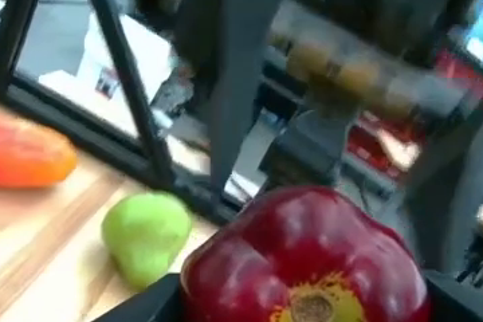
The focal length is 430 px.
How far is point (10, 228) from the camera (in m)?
0.350
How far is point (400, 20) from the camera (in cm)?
16.4
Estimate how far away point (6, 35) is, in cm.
44.9
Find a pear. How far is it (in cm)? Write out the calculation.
Pixel: (148, 224)
Edge pixels: (112, 258), (185, 209)
Size in the image = sqrt((185 - 112)^2 + (258 - 209)^2) = 88 px
Real size ≈ 7.5 cm
Depth = focal length * real size / size in the image = 430 * 7.5 / 88 = 36.6 cm
